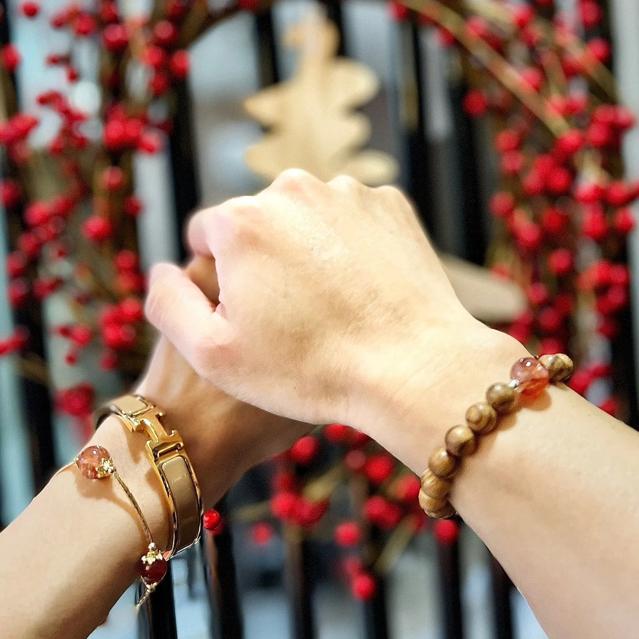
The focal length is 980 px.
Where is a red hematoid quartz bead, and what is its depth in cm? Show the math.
Pixel: (530, 376)
Opposite edges: (521, 358), (539, 395)
Size in the image = √((539 - 521)² + (395 - 358)²) = 41 px
Physical size ≈ 1.3 cm
Distance = focal length · physical size / size in the image = 980 · 1.3 / 41 = 31.1 cm
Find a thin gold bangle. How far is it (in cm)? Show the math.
Pixel: (102, 470)
Opposite edges: (87, 447), (159, 581)
Size in the image = √((159 - 87)² + (581 - 447)²) = 152 px
Physical size ≈ 5.4 cm
Distance = focal length · physical size / size in the image = 980 · 5.4 / 152 = 34.8 cm
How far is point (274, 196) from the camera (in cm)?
36.0
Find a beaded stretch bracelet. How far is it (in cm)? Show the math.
Pixel: (486, 424)
Opposite edges: (419, 504), (558, 352)
Size in the image = √((558 - 419)² + (504 - 352)²) = 206 px
Physical size ≈ 6.4 cm
Distance = focal length · physical size / size in the image = 980 · 6.4 / 206 = 30.4 cm
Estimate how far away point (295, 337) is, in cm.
33.8
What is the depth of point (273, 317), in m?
0.339
